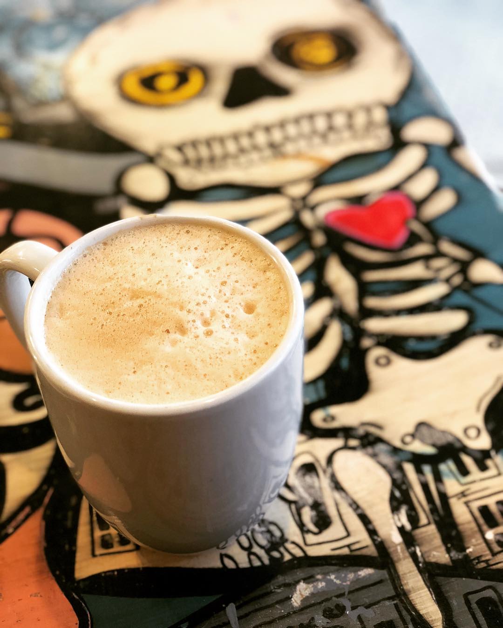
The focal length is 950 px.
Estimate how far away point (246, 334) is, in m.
0.29
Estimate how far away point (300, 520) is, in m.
0.32
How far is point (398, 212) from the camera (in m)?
0.41
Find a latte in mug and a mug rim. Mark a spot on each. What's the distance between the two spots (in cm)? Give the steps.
Latte in mug: pixel (167, 312), depth ~ 29.1 cm
Mug rim: pixel (135, 407), depth ~ 26.8 cm
Gap in the image plane ~ 2.8 cm
Depth gap = 29.1 - 26.8 = 2.3 cm
Straight-line distance = sqrt(gap in the image plane**2 + depth gap**2) = sqrt(2.8**2 + 2.3**2) = 3.6 cm
